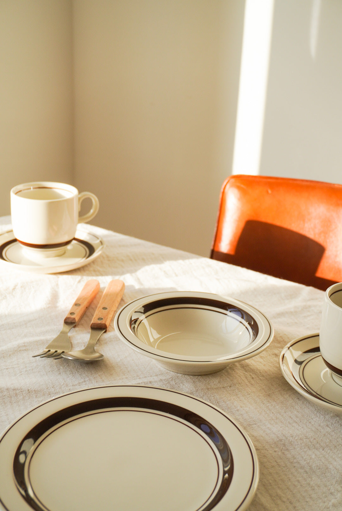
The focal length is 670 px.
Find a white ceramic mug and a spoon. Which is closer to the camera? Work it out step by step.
White ceramic mug: at (47, 215), depth ≈ 89.3 cm
Spoon: at (99, 322), depth ≈ 75.1 cm
Comparison: 75.1 < 89.3
Answer: spoon
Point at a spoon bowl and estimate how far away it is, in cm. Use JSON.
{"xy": [84, 355], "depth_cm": 69.2}
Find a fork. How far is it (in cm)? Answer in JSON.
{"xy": [71, 322], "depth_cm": 75.7}
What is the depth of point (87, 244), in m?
1.002
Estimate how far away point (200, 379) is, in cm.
67.6
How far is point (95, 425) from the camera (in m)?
0.593
